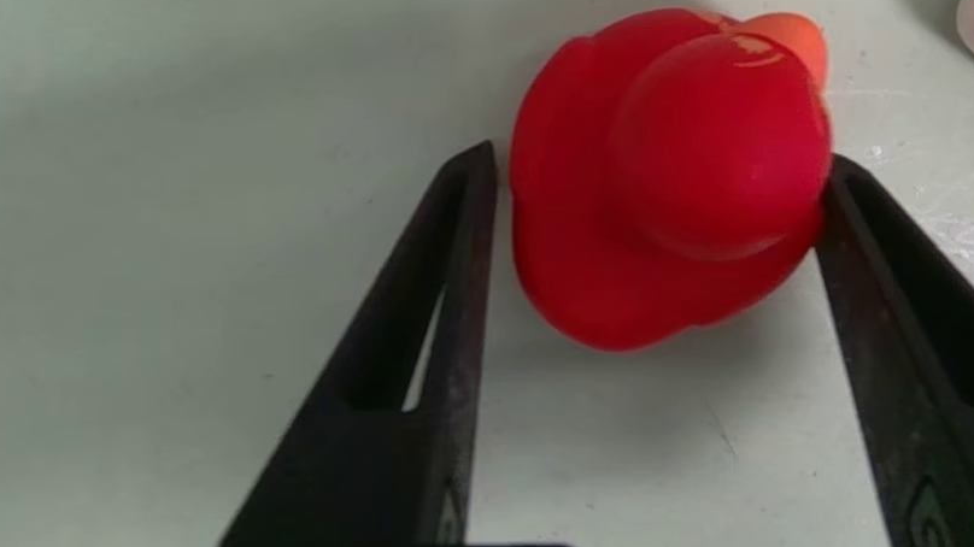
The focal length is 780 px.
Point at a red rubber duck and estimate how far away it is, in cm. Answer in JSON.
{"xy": [673, 125], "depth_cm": 9.1}
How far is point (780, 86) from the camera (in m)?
0.091
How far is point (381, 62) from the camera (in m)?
0.119
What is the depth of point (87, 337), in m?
0.132
